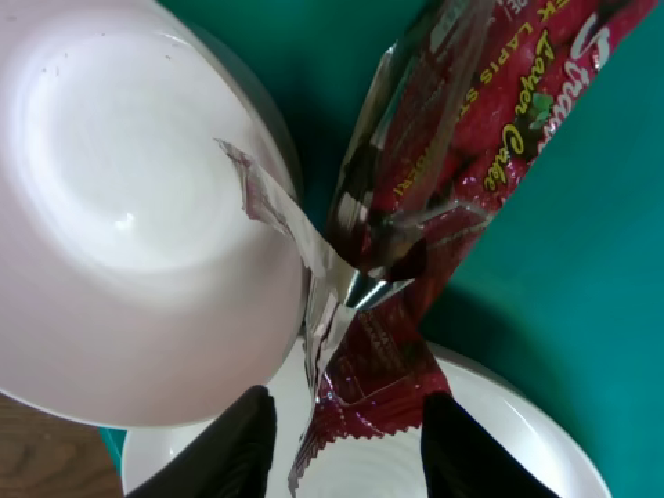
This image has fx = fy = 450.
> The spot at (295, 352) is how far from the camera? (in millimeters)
Roughly 160 millimeters.
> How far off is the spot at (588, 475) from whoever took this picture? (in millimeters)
Roughly 140 millimeters.
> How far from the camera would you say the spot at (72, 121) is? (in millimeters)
Roughly 141 millimeters.
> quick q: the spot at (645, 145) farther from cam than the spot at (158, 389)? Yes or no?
No.
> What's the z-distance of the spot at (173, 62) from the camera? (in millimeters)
Roughly 130 millimeters.
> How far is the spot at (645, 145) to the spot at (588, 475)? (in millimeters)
Roughly 103 millimeters.
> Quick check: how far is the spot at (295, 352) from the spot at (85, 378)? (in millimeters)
Roughly 66 millimeters.
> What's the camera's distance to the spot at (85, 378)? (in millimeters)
Roughly 138 millimeters.
